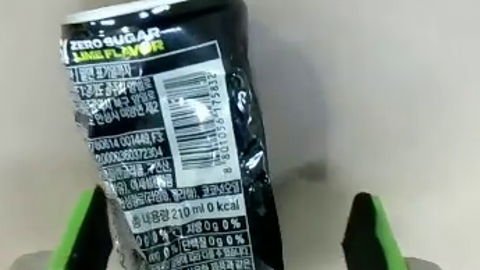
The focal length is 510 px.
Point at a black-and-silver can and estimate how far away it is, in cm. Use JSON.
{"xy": [173, 181], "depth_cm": 12.3}
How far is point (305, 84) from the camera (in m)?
0.162
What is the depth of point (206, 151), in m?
0.121
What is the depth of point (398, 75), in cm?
15.9
